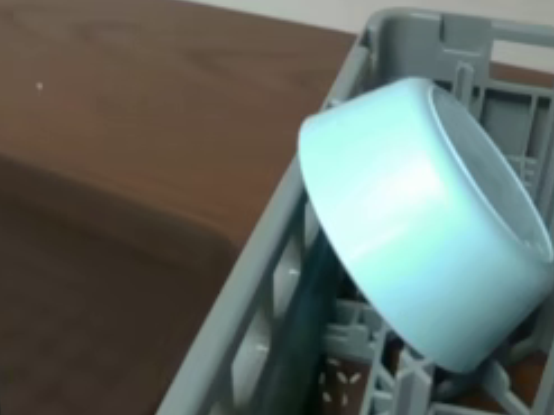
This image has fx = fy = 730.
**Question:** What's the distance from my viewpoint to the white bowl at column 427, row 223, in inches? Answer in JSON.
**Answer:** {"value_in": 9.3}

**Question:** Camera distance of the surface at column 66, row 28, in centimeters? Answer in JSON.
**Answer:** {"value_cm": 63.5}

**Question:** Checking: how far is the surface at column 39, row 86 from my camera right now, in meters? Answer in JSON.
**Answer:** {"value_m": 0.543}

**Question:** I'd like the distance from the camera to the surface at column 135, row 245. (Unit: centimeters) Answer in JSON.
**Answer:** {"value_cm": 39.2}

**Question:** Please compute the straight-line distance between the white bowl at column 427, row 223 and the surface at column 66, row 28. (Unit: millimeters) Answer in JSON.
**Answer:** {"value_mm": 486}

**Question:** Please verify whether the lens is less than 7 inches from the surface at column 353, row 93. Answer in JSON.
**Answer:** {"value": false}

